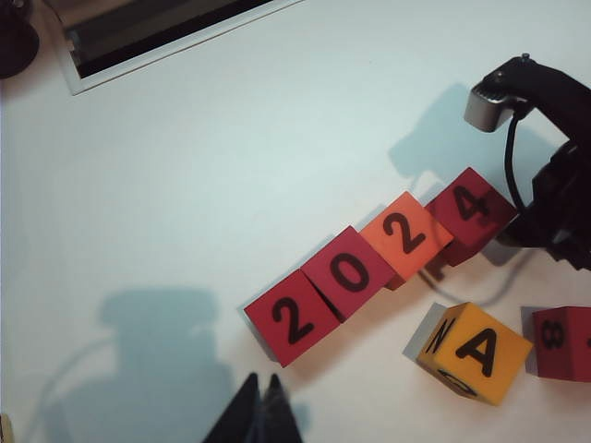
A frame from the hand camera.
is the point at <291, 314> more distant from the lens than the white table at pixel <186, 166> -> nope
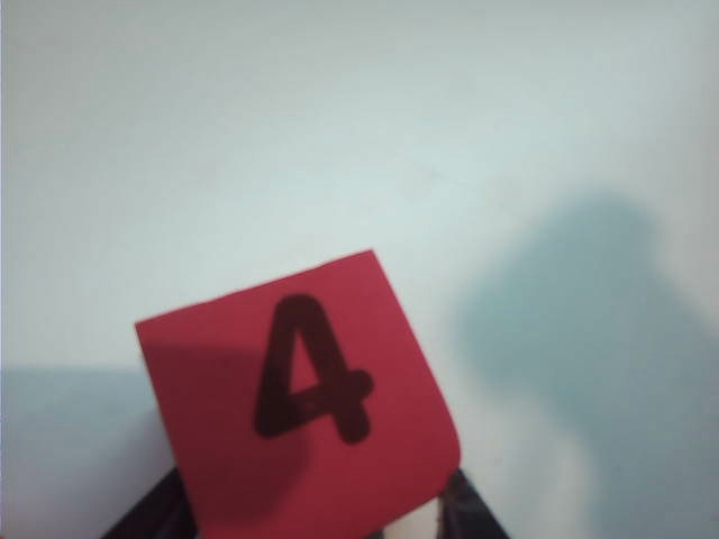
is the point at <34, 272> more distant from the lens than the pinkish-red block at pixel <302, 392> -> yep
